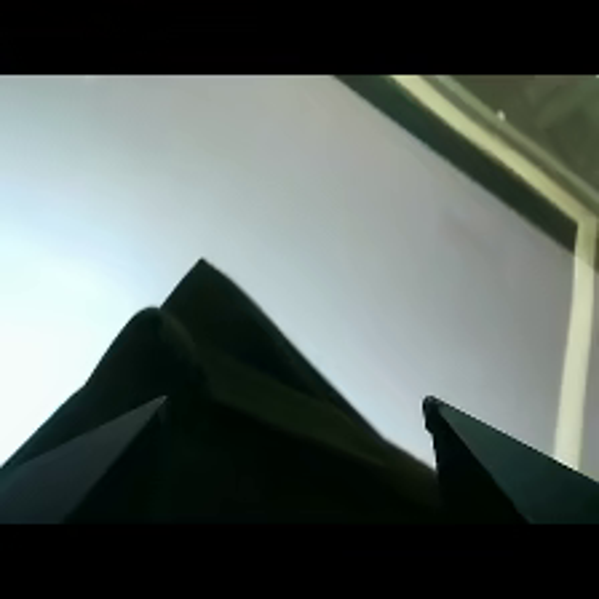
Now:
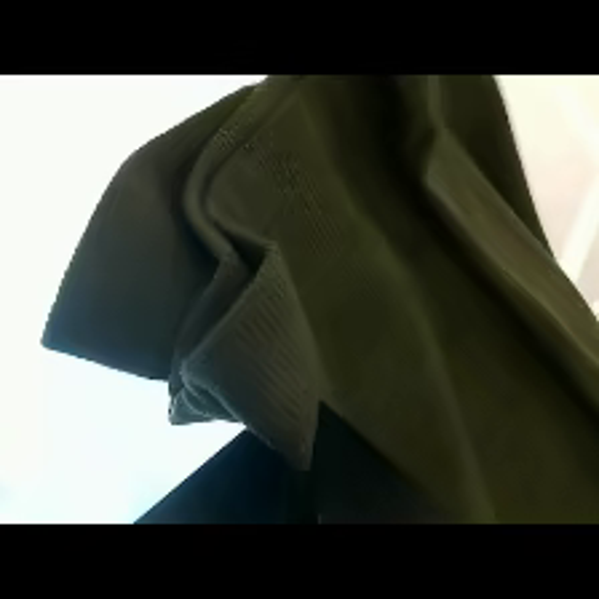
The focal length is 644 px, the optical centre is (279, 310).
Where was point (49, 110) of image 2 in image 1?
out of view
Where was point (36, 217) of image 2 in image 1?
out of view
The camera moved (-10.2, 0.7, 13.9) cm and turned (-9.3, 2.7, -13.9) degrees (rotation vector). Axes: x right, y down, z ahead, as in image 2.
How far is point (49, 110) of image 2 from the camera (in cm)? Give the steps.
Match in image 1: out of view, so can't triangulate
Depth by eye ≈ 20.4 cm
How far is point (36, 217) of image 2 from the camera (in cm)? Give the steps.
Match in image 1: out of view, so can't triangulate
Depth by eye ≈ 19.9 cm
